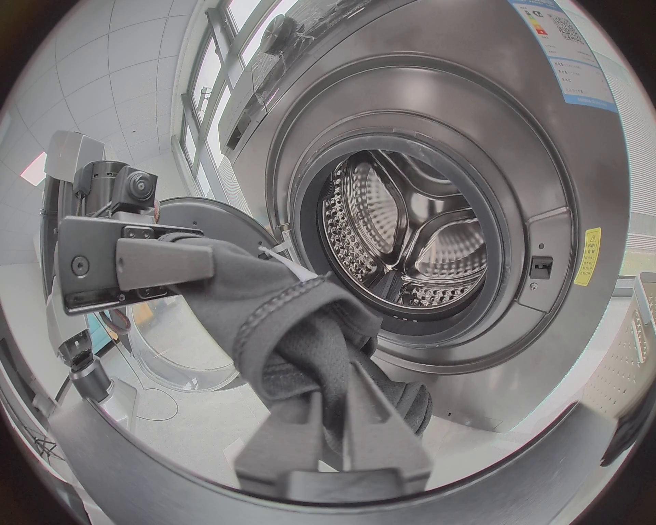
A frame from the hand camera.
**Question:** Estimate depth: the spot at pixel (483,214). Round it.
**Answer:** 0.12 metres from the camera.

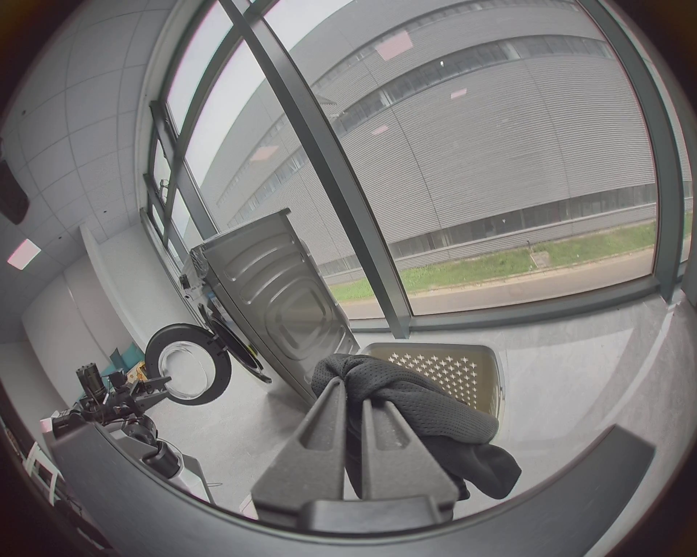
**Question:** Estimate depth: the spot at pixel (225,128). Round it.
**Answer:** 0.91 metres from the camera.

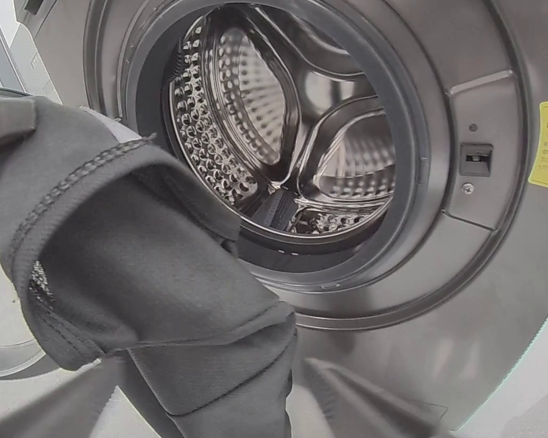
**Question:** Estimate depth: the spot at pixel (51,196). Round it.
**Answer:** 0.06 metres from the camera.

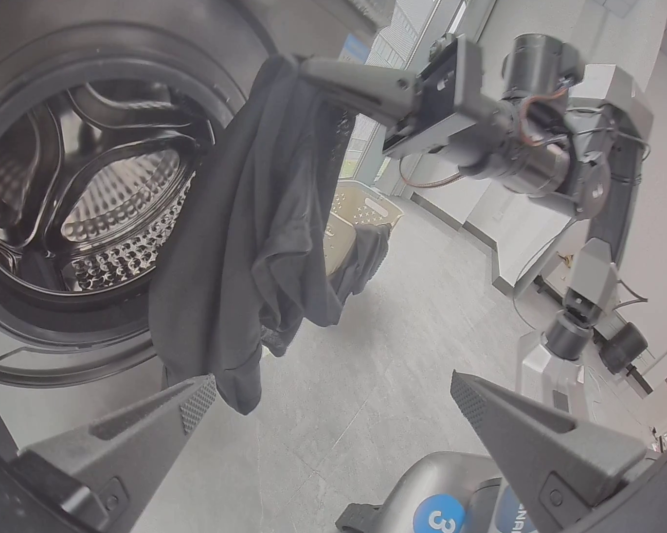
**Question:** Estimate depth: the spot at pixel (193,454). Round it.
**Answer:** 0.41 metres from the camera.

